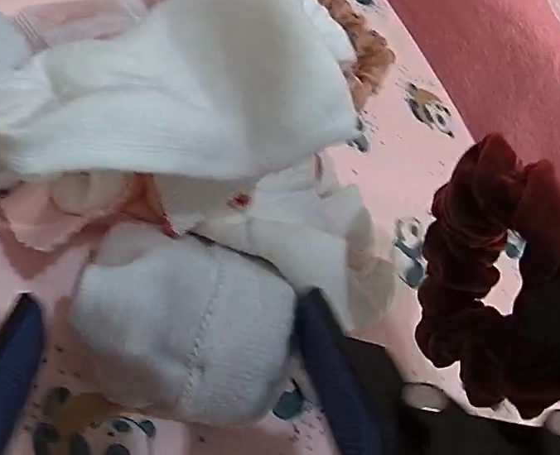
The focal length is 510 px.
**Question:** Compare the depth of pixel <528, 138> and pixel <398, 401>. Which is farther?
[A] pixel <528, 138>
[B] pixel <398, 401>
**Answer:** A

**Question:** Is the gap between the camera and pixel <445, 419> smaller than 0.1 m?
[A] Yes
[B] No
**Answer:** A

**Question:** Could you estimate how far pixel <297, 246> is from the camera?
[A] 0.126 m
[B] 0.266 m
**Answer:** A

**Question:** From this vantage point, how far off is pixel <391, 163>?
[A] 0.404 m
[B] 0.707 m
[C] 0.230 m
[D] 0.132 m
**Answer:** C

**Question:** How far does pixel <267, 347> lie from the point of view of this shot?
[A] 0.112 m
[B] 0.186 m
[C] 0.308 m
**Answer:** A

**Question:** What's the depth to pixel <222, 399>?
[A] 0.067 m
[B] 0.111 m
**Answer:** B

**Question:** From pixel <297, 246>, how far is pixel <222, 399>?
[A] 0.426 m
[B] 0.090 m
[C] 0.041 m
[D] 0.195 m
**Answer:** C

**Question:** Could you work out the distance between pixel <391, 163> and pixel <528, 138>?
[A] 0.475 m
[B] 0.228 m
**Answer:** B

